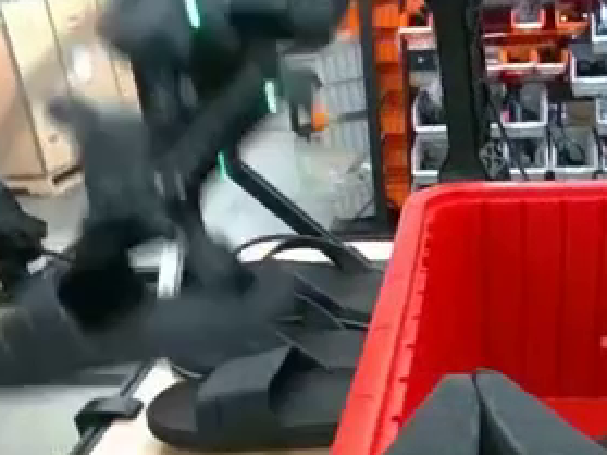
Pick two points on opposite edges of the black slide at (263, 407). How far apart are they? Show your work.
Actual size ≈ 8.9 cm
Endpoints: (248, 355), (275, 449)
Size in the image = √((275 − 248)² + (449 − 355)²) = 98 px
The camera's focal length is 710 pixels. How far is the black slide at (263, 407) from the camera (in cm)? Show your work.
Distance from the camera = focal length × actual size ÷ size in the image = 710 × 8.9 ÷ 98 = 64.5 cm
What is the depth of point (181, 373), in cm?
72.4
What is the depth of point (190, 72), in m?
0.448
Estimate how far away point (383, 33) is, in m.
2.647
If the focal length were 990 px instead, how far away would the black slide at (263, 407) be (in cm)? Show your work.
Distance from the camera = focal length × actual size ÷ size in the image = 990 × 8.9 ÷ 98 = 89.9 cm
